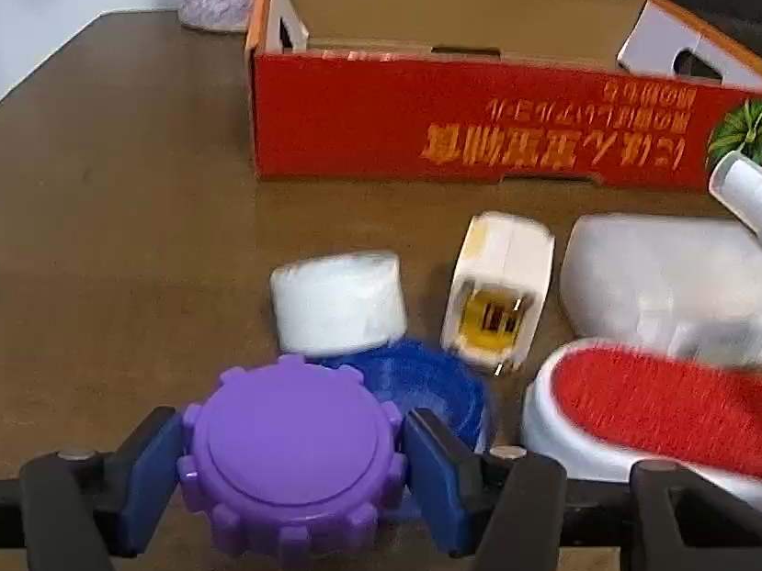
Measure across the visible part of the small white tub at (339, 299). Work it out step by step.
Actual size ≈ 4.3 cm
Opposite edges: (274, 314), (402, 296)
Size in the image = √((402 - 274)² + (314 - 296)²) = 129 px
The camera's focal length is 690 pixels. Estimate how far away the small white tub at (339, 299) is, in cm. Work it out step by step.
Distance from the camera = focal length × actual size / size in the image = 690 × 4.3 / 129 = 23.0 cm
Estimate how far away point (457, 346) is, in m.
0.241
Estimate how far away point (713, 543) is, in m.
0.076
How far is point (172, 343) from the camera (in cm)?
25.4
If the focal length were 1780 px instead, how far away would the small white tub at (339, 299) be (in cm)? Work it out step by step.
Distance from the camera = focal length × actual size / size in the image = 1780 × 4.3 / 129 = 59.3 cm
